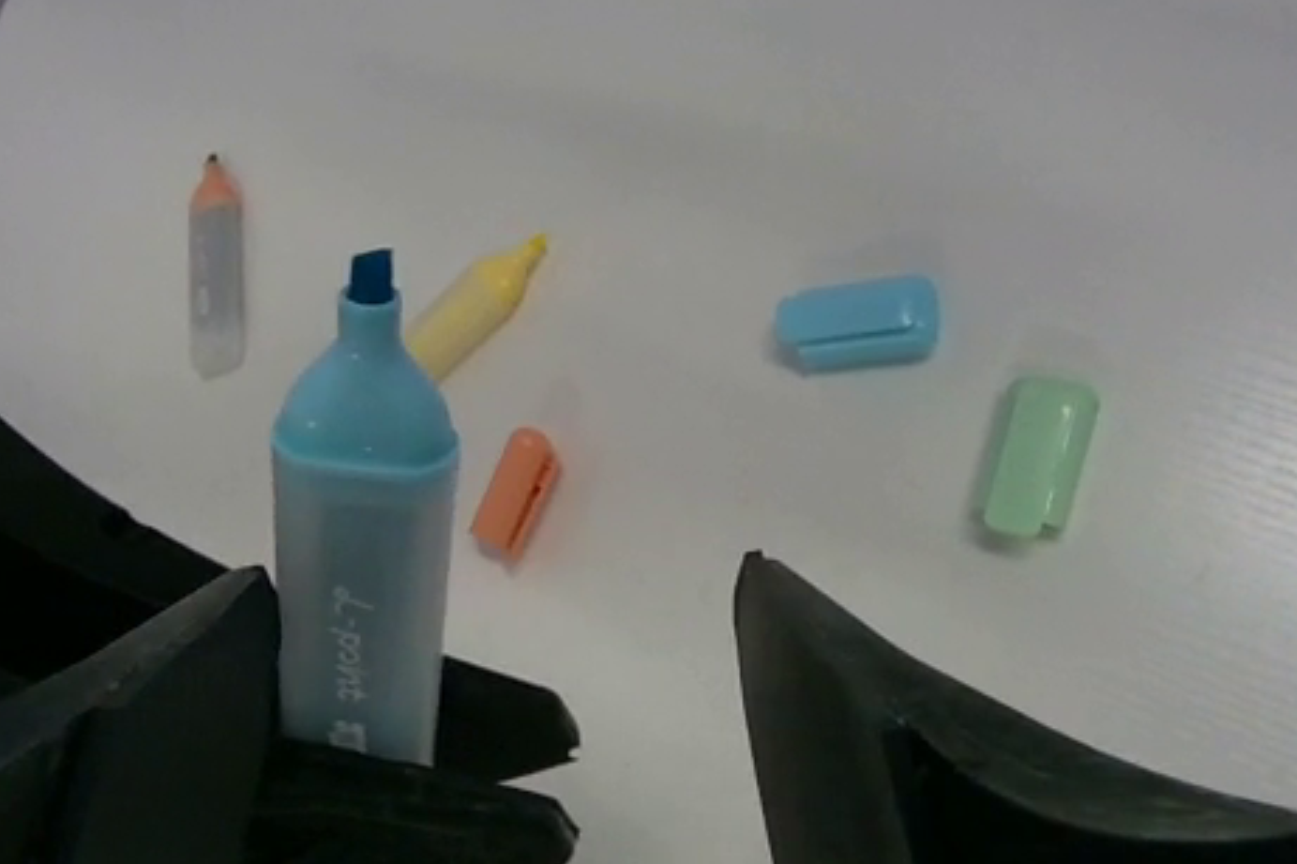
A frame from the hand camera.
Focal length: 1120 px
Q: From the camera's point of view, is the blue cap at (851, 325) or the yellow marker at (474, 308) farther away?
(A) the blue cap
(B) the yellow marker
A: (B)
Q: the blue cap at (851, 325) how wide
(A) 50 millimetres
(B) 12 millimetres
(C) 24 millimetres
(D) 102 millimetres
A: (C)
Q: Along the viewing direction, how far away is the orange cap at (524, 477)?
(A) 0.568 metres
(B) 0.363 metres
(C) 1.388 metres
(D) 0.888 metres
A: (B)
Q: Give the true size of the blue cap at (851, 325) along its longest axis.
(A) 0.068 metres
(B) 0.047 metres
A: (B)
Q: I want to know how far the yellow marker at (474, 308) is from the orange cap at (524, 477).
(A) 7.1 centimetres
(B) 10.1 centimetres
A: (A)
